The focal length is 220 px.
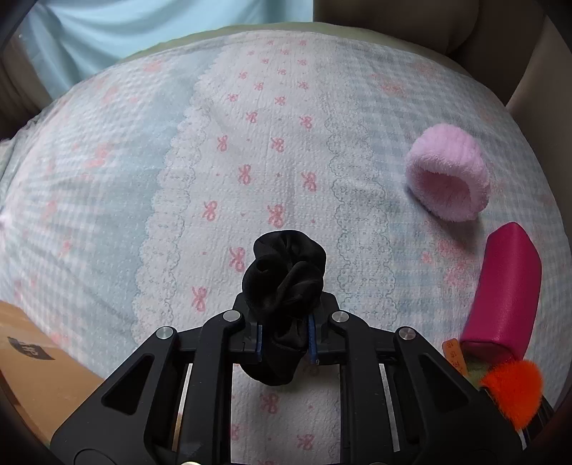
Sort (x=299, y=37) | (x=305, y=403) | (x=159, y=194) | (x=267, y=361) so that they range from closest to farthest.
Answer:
(x=267, y=361)
(x=305, y=403)
(x=159, y=194)
(x=299, y=37)

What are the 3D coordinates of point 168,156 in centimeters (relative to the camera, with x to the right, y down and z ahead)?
(-12.8, -7.0, 20.7)

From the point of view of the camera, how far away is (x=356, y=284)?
0.152 m

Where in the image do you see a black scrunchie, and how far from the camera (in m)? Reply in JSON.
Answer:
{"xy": [284, 282], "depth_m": 0.092}

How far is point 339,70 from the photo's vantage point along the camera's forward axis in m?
0.256

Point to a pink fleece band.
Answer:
[448,171]

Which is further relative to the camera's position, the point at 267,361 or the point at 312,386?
the point at 312,386

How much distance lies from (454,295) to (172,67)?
0.529 meters

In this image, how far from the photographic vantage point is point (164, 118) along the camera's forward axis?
0.235 metres

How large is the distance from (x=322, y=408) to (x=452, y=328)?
0.401 ft

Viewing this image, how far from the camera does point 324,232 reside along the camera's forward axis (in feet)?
0.552

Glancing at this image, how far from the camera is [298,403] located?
0.388ft

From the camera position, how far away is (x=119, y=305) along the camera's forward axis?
14.8 centimetres

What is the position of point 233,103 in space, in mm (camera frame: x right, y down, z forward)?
(-63, -141, 233)

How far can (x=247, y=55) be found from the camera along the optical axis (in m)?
0.285

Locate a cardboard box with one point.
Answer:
[32,364]

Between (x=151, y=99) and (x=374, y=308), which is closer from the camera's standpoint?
(x=374, y=308)

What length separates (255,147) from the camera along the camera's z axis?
0.203 meters

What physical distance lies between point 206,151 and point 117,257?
14.1cm

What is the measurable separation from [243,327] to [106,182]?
255 mm

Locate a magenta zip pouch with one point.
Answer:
(504, 293)
